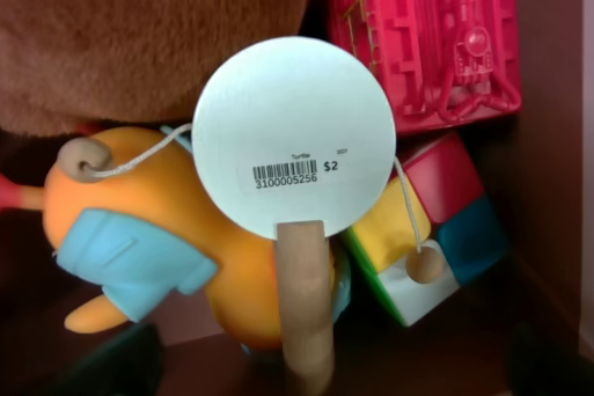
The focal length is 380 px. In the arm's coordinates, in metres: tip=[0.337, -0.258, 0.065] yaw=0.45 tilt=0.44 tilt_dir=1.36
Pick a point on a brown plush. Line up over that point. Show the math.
Brown plush: at (75, 63)
Going straight down, the gripper lands at: (322, 328)
Gap right in the picture ≈ -0.055 m
Gap up in the picture ≈ 0.065 m
Picture right, in the arm's axes = (cos(yaw), sin(yaw)) = (cos(0.45), sin(0.45)) = (0.900, 0.435)
Picture up, in the arm's axes = (-sin(yaw), cos(yaw)) = (-0.435, 0.900)
Move = gap right × picture right + gap up × picture up = -0.055 × (0.900, 0.435) + 0.065 × (-0.435, 0.900) = (-0.078, 0.035) m
New position = tip + move = (0.337, -0.258) + (-0.078, 0.035) = (0.259, -0.223) m
Distance to move = √((-0.078)² + 0.035²) = 0.085 m
Lined up already (within 0.02 m)? 0.085 ≥ 0.02, so no
